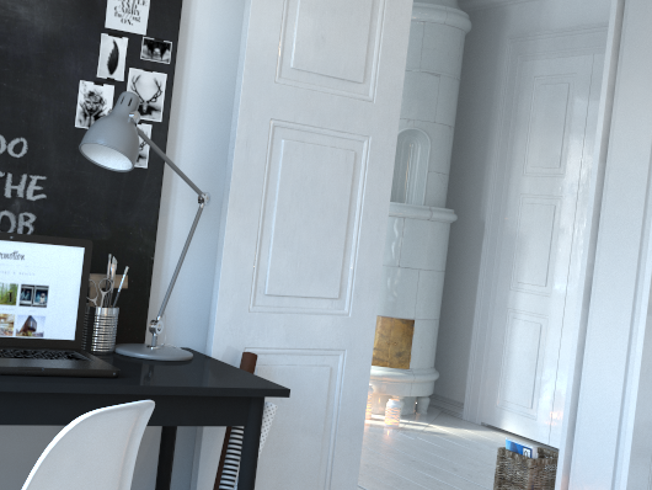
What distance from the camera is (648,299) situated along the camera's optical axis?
439 cm

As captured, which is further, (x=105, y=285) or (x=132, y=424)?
(x=105, y=285)

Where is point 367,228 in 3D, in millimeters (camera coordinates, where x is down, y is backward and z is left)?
(-56, -3679, -138)

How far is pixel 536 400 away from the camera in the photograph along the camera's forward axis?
6606 mm

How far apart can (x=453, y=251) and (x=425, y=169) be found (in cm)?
80

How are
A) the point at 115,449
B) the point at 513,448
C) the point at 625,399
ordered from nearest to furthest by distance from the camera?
the point at 115,449, the point at 625,399, the point at 513,448

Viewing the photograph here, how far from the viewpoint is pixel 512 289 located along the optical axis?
6.87 metres

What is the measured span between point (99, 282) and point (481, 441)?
153 inches

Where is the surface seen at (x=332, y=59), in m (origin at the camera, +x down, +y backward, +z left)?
(-0.60, -3.52, -0.02)

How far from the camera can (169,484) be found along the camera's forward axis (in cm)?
324

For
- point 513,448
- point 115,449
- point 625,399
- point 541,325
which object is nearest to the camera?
point 115,449

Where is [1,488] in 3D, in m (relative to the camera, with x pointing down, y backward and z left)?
(0.72, -3.20, 0.96)

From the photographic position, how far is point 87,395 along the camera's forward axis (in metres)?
2.56

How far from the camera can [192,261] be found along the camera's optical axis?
11.3ft

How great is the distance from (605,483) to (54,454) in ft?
10.3

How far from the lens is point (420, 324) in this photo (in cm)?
690

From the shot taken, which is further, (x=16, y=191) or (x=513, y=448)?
(x=513, y=448)

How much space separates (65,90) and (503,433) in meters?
4.40

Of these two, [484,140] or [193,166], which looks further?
[484,140]

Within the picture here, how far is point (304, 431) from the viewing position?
358 cm

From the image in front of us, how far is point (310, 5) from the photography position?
344 cm

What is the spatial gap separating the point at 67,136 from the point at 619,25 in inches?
102

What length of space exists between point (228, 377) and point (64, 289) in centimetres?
49
